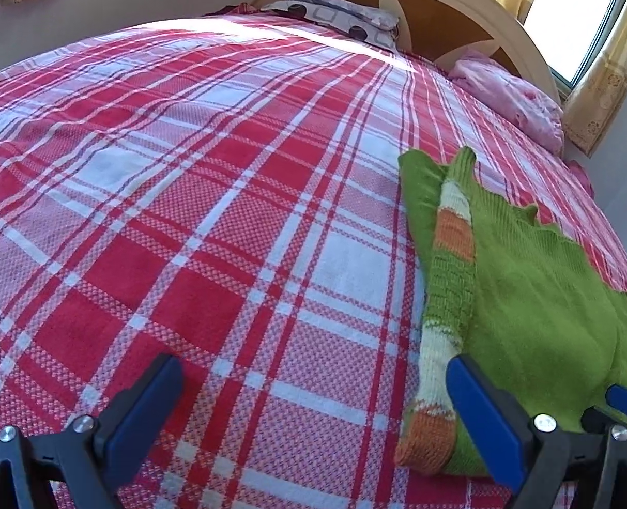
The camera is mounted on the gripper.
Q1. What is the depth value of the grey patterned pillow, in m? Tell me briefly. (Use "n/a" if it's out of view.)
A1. Roughly 1.054 m.

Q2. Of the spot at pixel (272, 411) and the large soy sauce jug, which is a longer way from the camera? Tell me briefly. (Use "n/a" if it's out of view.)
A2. n/a

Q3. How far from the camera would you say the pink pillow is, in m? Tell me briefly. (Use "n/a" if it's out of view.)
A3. Its depth is about 0.990 m.

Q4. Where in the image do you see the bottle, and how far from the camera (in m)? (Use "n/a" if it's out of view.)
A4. n/a

